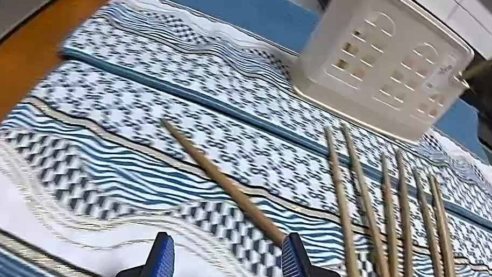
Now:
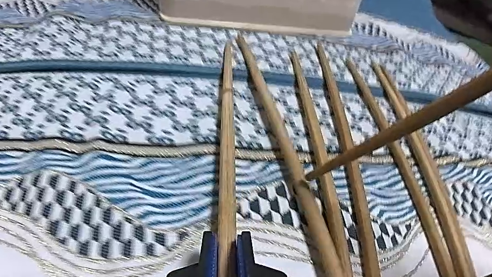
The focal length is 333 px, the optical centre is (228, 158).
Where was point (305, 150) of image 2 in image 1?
[383, 233]
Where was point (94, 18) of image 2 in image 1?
[244, 70]
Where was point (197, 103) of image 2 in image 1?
[323, 178]
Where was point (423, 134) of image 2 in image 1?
[451, 238]
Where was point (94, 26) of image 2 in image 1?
[246, 79]
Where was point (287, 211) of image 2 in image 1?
[371, 271]
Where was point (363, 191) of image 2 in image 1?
[411, 269]
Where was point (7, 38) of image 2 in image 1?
[169, 58]
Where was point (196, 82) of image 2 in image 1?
[322, 160]
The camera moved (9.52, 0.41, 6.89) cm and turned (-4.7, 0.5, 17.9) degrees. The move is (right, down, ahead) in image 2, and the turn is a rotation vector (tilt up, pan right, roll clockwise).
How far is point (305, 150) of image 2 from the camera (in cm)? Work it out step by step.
Match in image 1: (383, 233)
Lens distortion: too large to triangulate
Estimated depth ≈ 19.4 cm
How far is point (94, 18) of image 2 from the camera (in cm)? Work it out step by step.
Match in image 1: (244, 70)
Lens distortion: too large to triangulate
Estimated depth ≈ 25.1 cm
